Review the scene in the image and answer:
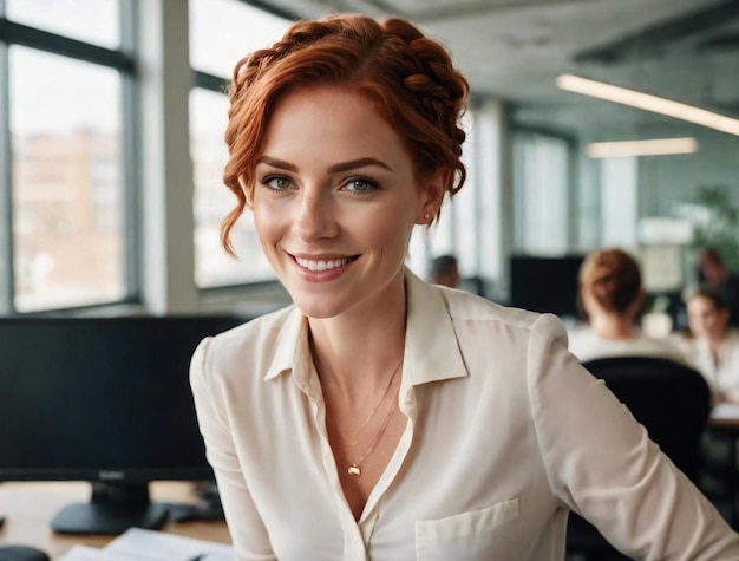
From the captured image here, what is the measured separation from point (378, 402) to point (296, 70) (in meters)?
0.53

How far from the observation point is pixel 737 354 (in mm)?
3949

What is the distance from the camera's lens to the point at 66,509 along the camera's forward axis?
1930mm

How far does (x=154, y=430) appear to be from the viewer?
72.7 inches

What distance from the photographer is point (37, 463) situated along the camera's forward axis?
1854mm

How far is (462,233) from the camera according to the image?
37.0 feet

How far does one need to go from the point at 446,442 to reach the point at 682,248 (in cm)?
652

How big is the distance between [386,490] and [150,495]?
42.6 inches

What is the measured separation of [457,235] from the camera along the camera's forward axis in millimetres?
11227

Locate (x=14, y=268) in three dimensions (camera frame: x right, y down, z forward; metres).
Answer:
(-2.03, -0.07, 4.61)

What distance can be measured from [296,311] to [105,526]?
33.2 inches

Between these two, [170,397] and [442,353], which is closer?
[442,353]

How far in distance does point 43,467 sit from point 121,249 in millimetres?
3952

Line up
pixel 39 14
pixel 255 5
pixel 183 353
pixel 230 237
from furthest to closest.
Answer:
pixel 255 5, pixel 39 14, pixel 183 353, pixel 230 237

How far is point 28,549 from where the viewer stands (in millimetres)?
1627

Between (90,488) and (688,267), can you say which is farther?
(688,267)

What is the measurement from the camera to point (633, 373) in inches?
89.7

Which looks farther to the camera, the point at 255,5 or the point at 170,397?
the point at 255,5

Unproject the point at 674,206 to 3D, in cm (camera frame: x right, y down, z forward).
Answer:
(291, -71, 768)

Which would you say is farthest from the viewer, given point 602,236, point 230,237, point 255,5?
point 602,236

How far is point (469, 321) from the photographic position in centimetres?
124

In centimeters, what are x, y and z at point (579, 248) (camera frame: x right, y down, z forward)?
(255, -39, 981)

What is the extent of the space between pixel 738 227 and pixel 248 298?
4.32m
